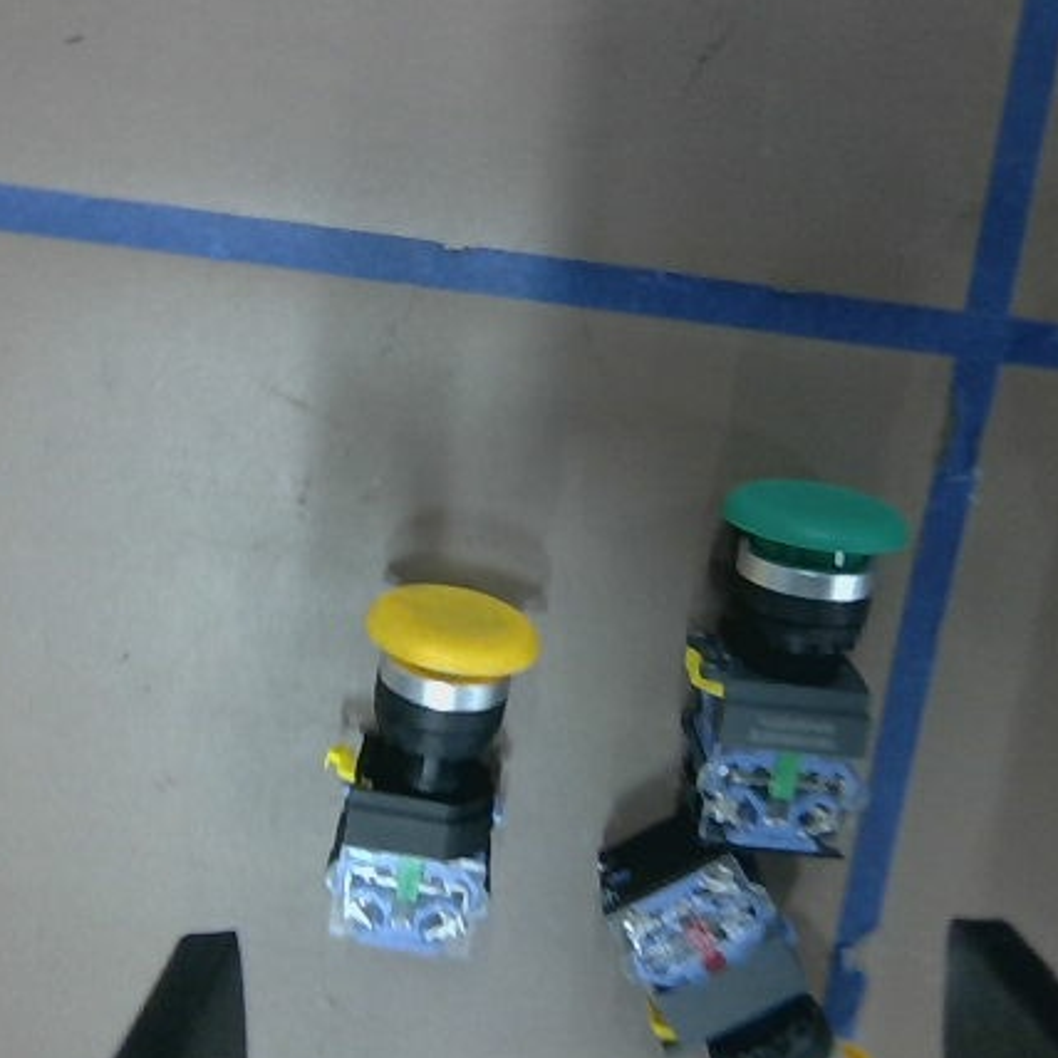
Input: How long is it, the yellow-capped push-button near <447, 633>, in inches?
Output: 1.4in
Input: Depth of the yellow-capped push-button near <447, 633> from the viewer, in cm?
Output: 24.2cm
